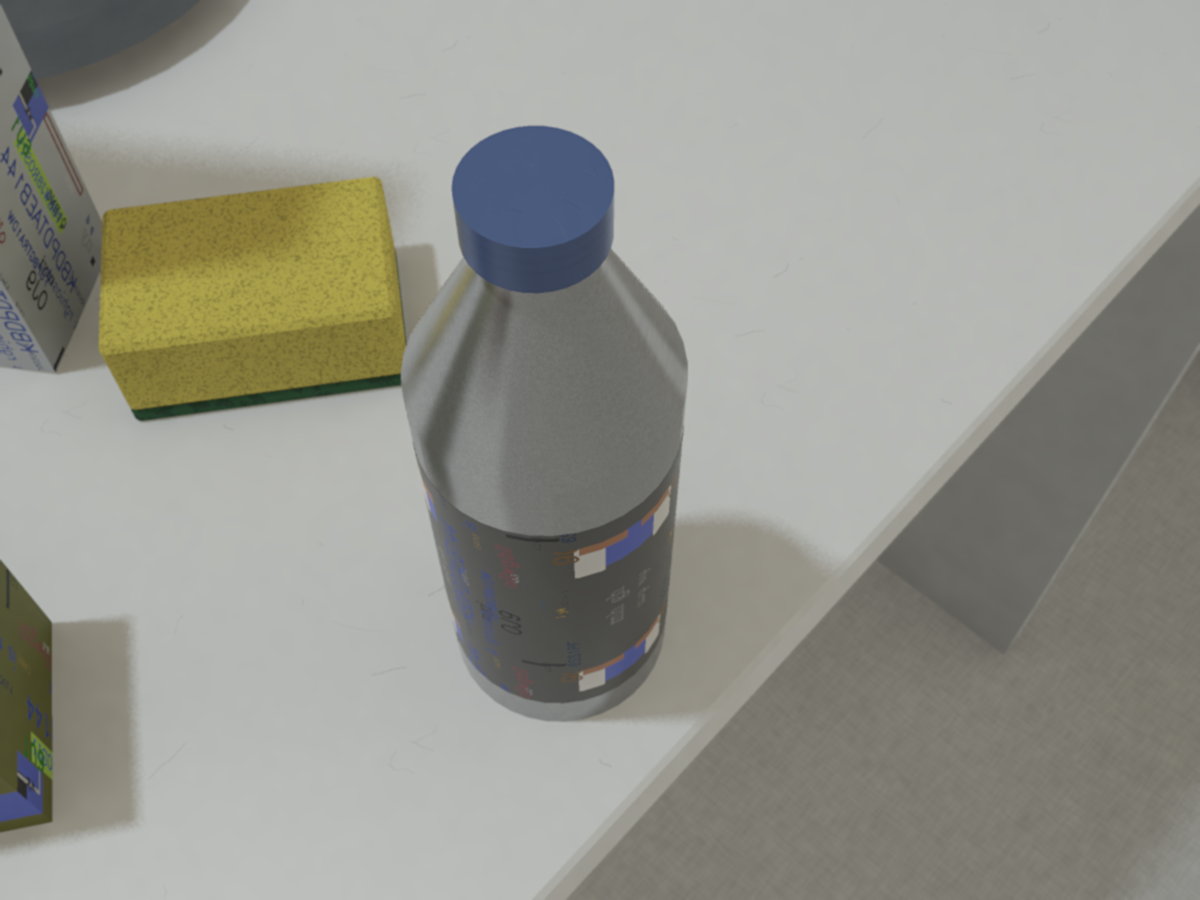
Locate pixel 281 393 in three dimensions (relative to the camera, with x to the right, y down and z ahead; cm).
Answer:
(-10.5, -1.9, 45.5)

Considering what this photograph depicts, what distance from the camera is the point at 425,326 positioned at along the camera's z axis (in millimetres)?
291

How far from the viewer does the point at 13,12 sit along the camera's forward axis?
1.815ft

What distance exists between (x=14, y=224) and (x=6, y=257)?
1.1cm

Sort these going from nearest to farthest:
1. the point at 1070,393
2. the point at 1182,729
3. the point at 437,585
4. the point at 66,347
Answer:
the point at 437,585 < the point at 66,347 < the point at 1070,393 < the point at 1182,729

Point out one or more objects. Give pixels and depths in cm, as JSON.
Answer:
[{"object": "sponge", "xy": [251, 298], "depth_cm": 43.1}]

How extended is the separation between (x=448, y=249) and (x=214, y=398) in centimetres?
10.0

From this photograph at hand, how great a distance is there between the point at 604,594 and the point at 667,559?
1.14 inches

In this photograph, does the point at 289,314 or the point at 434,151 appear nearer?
the point at 289,314

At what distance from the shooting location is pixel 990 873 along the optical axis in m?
1.106

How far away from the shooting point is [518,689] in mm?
384

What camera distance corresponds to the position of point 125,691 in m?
0.406

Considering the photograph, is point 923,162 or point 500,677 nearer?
point 500,677

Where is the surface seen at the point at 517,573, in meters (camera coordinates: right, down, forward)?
(-0.019, 0.029, 0.320)

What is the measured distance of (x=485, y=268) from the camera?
10.01 inches

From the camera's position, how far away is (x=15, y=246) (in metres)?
0.428

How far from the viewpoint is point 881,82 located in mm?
537

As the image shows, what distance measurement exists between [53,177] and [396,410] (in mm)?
133
